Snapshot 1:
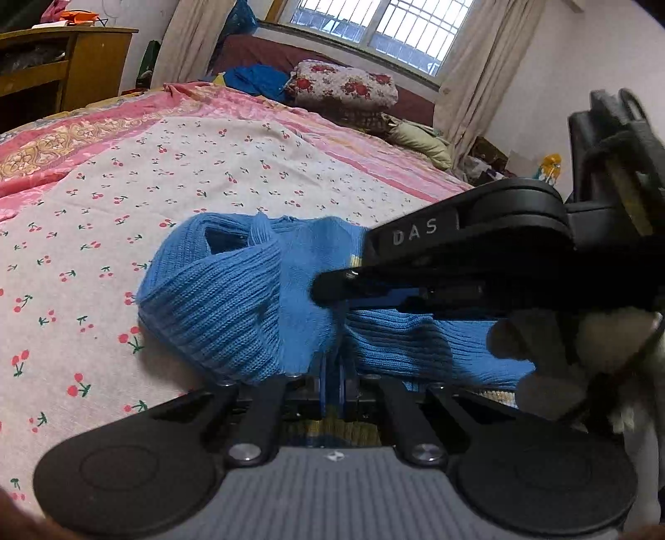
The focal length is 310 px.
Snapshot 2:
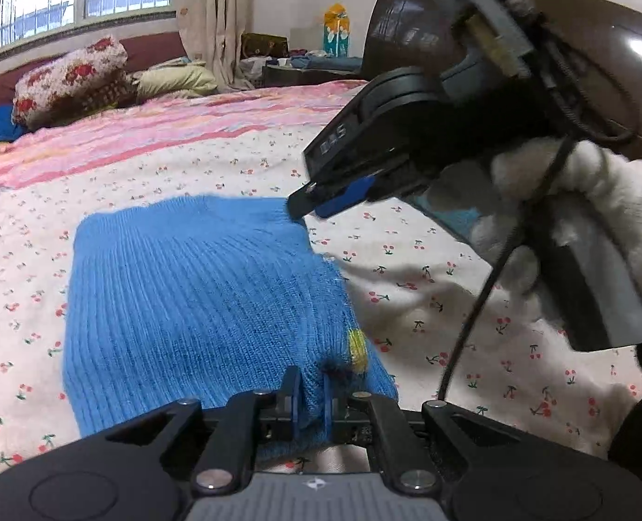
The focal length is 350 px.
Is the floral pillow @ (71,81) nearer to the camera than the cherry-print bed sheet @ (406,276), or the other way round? The cherry-print bed sheet.
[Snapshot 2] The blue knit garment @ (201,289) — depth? 0.18m.
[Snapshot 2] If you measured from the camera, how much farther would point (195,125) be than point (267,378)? 0.53m.
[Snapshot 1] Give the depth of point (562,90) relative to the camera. 1.45m.
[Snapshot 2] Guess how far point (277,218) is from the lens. 0.26m.
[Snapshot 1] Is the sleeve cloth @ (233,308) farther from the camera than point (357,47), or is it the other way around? Point (357,47).
